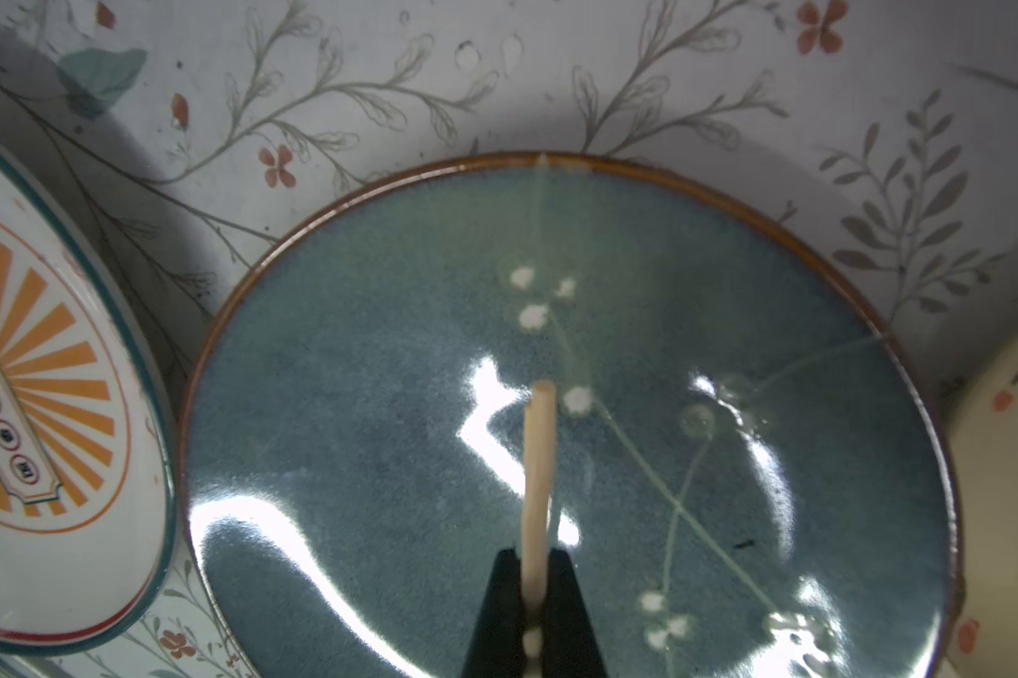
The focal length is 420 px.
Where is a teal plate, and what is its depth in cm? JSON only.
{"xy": [755, 509], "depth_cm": 11.9}
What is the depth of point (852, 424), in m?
0.100
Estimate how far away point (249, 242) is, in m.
0.132
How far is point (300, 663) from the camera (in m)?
0.148
